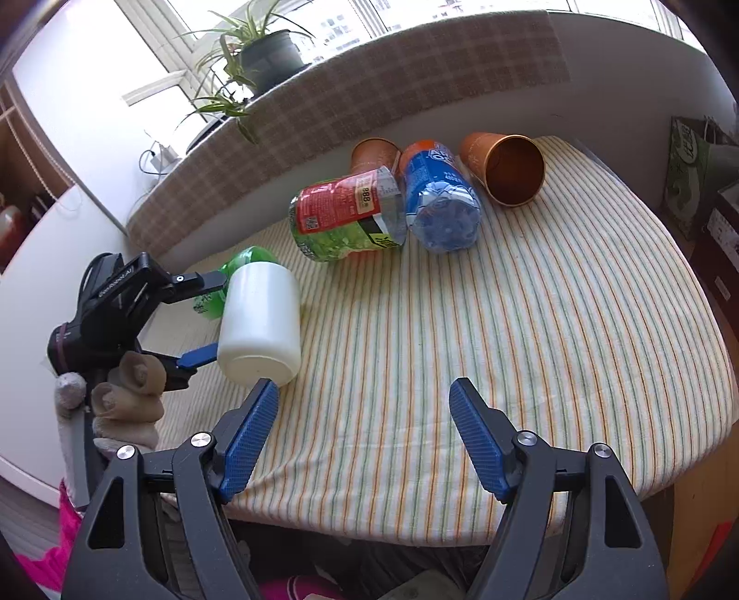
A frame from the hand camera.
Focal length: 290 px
[INFO] true distance point (501, 357) to point (324, 183): 21 cm
[INFO] sensor-to-point (501, 357) distance: 17 cm
[INFO] point (224, 320) depth: 21 cm
[INFO] point (324, 183) depth (from camera): 25 cm
